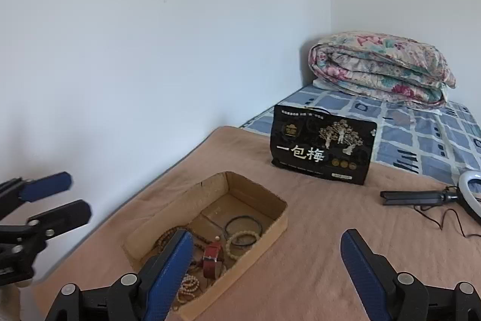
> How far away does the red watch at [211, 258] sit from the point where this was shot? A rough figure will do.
About 12 inches.
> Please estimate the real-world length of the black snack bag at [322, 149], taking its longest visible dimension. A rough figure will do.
Estimated 9 inches.
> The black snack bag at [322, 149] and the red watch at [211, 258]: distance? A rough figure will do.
It comes to 13 inches.
